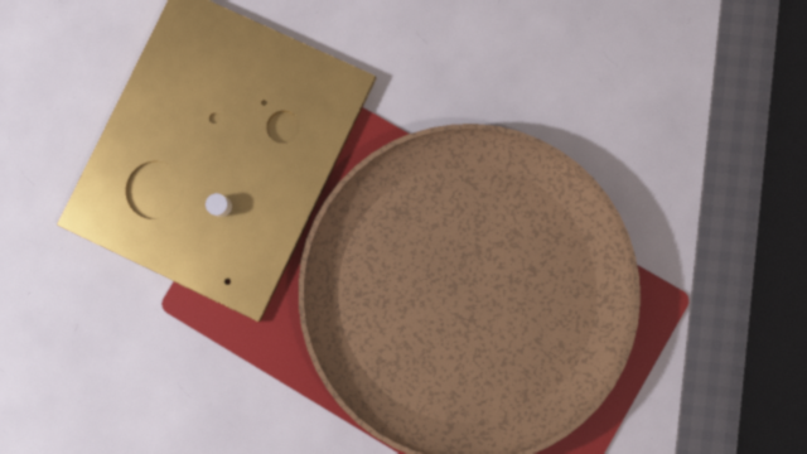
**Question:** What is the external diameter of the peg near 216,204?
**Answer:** About 17 millimetres

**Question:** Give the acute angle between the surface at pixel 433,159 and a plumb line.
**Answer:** About 62 degrees

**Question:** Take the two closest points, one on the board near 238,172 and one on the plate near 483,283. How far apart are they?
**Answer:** About 16 millimetres

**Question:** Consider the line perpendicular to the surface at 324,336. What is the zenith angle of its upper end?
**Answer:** About 35 degrees

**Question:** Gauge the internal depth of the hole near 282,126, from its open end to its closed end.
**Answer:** About 6 millimetres

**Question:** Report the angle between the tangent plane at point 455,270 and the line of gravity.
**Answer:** About 90 degrees

